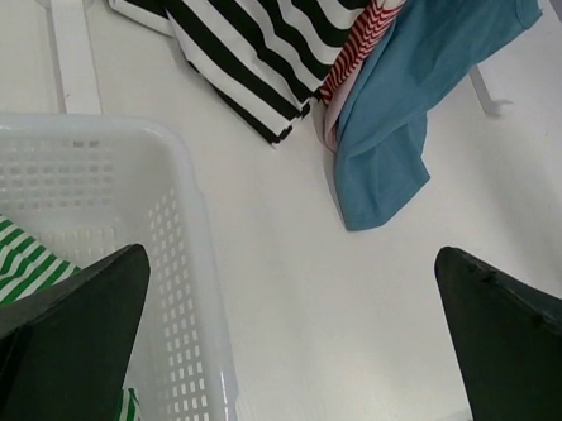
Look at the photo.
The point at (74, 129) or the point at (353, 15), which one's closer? point at (74, 129)
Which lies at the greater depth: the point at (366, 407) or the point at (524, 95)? point at (524, 95)
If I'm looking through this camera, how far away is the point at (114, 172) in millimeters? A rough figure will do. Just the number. 385
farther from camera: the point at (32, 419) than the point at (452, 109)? no
